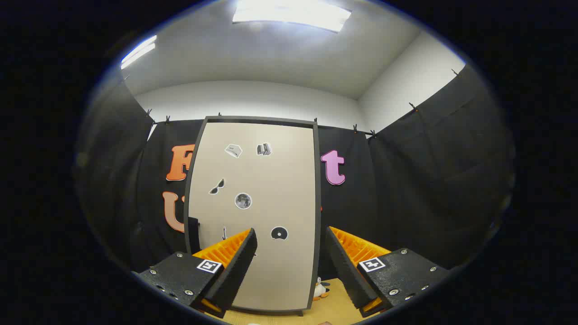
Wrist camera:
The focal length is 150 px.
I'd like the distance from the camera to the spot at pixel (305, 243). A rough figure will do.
about 35 cm

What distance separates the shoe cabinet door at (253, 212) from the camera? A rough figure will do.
about 36 cm

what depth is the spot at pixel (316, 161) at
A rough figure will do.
about 43 cm

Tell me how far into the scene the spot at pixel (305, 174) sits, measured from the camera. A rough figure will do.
about 41 cm

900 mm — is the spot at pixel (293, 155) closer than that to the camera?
yes

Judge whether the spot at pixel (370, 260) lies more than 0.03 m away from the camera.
yes

